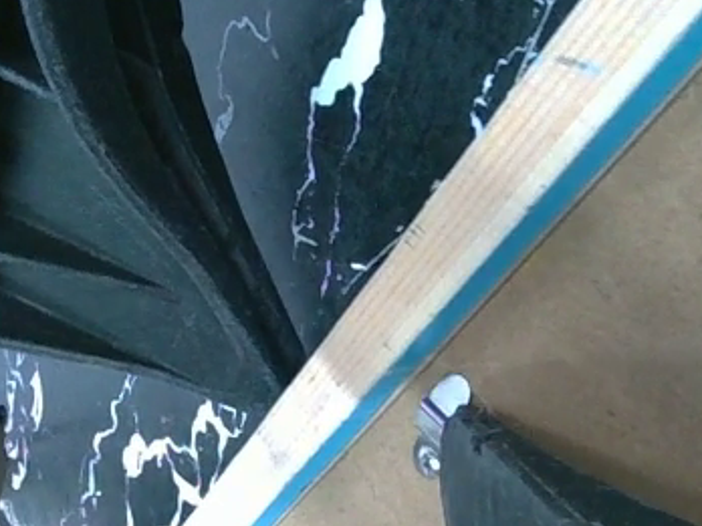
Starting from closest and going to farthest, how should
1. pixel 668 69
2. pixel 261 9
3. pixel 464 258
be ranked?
pixel 668 69, pixel 464 258, pixel 261 9

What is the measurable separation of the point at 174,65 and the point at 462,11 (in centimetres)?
5.6

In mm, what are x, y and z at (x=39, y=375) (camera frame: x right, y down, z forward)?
(-127, 46, 344)

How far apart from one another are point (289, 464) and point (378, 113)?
7.4cm

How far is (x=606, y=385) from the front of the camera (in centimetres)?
13.4

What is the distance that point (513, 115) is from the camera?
129 millimetres

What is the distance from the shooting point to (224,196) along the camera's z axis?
0.600 ft

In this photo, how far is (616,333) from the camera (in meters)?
0.13

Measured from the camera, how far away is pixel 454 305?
0.480 feet

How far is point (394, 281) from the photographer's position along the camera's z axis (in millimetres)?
152

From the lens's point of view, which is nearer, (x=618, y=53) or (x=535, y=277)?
(x=618, y=53)

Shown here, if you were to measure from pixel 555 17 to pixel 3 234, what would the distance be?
108 mm

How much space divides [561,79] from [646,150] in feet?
0.05

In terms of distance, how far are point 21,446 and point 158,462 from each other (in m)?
0.13

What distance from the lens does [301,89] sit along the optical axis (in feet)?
0.64

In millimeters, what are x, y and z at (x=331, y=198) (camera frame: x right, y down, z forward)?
(-5, -14, 191)

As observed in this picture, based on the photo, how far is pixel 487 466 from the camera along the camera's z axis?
0.396ft

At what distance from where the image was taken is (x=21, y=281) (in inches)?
7.13

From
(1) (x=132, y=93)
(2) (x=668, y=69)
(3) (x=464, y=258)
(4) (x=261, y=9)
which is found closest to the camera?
(2) (x=668, y=69)

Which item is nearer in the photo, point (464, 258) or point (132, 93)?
point (464, 258)

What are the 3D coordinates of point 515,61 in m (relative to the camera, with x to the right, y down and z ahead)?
(0.027, -0.033, 0.151)

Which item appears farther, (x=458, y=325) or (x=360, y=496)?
(x=360, y=496)

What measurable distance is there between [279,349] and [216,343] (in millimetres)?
14
